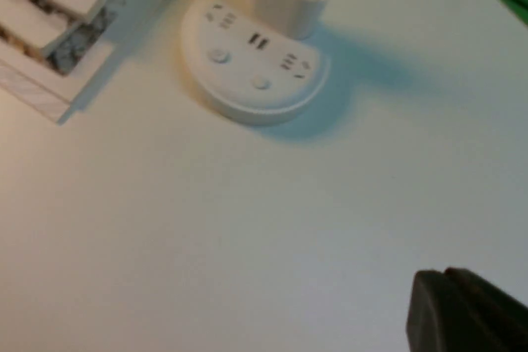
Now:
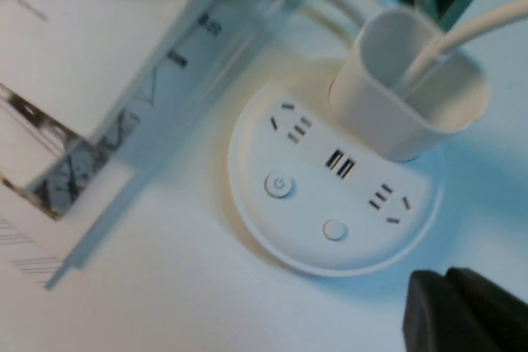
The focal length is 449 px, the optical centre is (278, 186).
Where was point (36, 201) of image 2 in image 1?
[48, 65]
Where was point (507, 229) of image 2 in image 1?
[376, 96]
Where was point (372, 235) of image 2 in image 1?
[282, 86]
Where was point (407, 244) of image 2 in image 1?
[305, 93]
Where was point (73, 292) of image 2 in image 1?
[77, 128]
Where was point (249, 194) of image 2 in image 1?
[199, 58]
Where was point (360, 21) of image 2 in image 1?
out of view
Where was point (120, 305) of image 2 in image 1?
[111, 138]
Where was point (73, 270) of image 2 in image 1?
[78, 111]
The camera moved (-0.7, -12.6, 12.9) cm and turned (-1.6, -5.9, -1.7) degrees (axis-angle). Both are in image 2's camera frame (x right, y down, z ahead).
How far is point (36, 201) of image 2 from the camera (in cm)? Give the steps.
Same point in image 1: (48, 65)
Lens distortion: small
Without the rotation = (48, 65) rotated by (1.6, 5.9, 1.7) degrees = (106, 51)
Parallax in y = 51 − 201 = -150 px
Pixels from centre = 51 − 186 = -135 px
Depth = (focal length × move down − pixels from centre × move ahead) / parallax = (449 × (-12.6) − (-135) × 12.9) / (-150) = (-5657.4 − (-1741.5)) / (-150) = -3915.9 / (-150) = 26.1 cm
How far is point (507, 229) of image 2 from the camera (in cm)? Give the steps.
Same point in image 1: (376, 96)
Lens distortion: small
Without the rotation = (376, 96) rotated by (1.6, 5.9, 1.7) degrees = (429, 84)
Parallax in y = 84 − 229 = -145 px
Pixels from centre = 84 − 186 = -102 px
Depth = (focal length × move down − pixels from centre × move ahead) / parallax = (449 × (-12.6) − (-102) × 12.9) / (-145) = (-5657.4 − (-1315.8)) / (-145) = -4341.6 / (-145) = 29.9 cm
